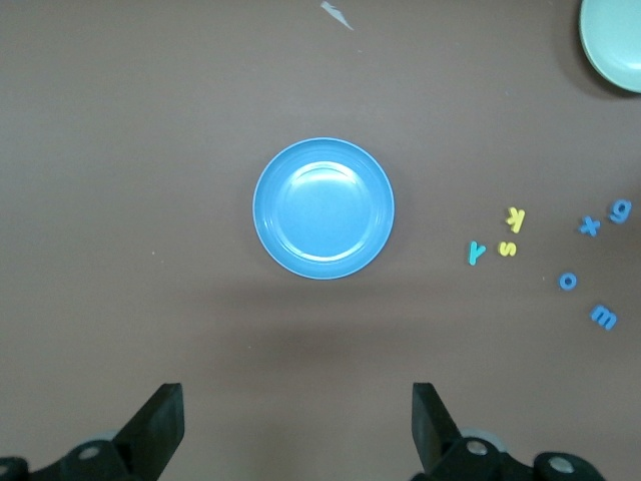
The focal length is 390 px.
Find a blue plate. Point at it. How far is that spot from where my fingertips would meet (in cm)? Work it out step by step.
Where the fingertips would meet: at (299, 391), depth ≈ 16.4 cm
Blue plate: at (324, 197), depth ≈ 55.6 cm
Ahead = object depth − fingertip depth = 55.6 − 16.4 = 39.2 cm
Right of the fingertips ≈ 1.1 cm
Down from the fingertips ≈ -12.9 cm
Straight-line distance = √(ahead² + right² + down²) = √(39.2² + 1.1² + (-12.9)²) = 41.3 cm
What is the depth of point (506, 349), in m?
0.59
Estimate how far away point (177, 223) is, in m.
0.57
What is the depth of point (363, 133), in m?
0.55
